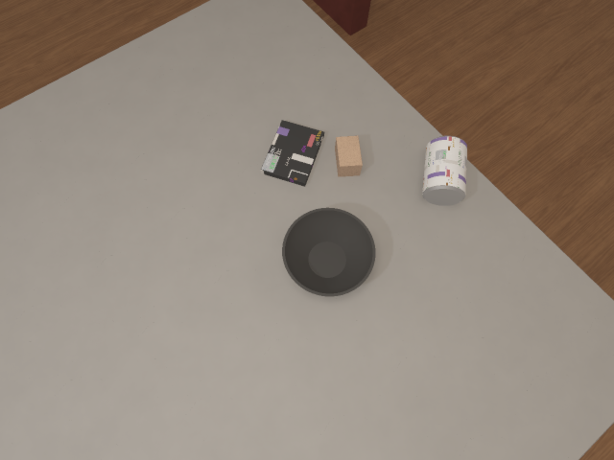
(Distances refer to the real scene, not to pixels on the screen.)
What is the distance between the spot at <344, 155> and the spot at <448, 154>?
18.4 cm
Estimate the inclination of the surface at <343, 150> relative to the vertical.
89°
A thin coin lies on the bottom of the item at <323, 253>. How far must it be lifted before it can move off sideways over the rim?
5.2 cm
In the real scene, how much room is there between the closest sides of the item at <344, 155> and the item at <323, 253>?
9.3 cm
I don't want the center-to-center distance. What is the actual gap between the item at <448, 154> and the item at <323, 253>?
13.3 cm
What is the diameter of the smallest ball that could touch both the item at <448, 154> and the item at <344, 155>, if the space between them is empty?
11.5 cm
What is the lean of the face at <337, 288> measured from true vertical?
36°
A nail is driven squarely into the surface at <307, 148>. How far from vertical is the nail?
0°
